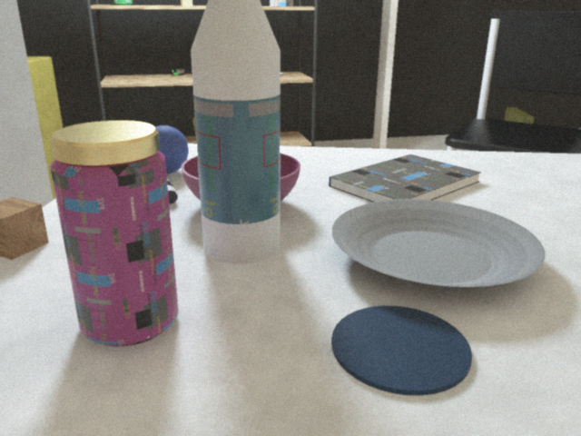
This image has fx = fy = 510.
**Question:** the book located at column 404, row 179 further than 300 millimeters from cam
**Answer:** Yes.

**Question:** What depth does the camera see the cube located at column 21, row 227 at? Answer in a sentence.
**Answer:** The distance between the lens and the cube located at column 21, row 227 is 480 millimeters.

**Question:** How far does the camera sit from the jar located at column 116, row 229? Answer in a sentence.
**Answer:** From the viewpoint of this photo, the jar located at column 116, row 229 is 319 millimeters away.

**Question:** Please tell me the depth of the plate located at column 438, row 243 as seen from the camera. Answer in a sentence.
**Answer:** Seen from the camera, the plate located at column 438, row 243 lies at a depth of 508 millimeters.

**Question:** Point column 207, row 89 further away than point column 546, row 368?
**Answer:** Yes.

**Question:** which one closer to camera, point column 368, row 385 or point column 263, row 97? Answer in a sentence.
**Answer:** Of the two, point column 368, row 385 and point column 263, row 97, the one nearest the camera is point column 368, row 385.

